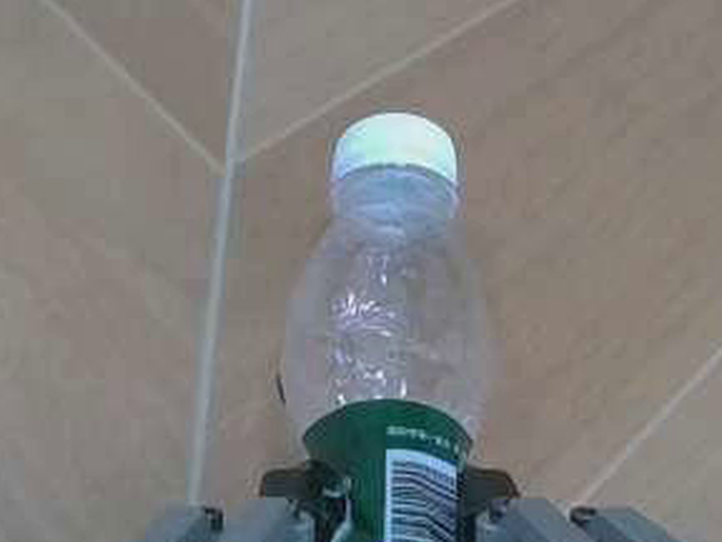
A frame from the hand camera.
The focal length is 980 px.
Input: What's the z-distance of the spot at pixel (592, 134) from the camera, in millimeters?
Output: It's 331 mm away.
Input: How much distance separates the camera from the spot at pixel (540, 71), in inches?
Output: About 13.6 in from the camera.
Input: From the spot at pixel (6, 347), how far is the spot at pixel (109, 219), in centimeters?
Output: Looks like 4.8 cm.
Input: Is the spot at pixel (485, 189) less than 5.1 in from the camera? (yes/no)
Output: No.
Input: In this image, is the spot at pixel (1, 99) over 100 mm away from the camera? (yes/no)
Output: Yes.
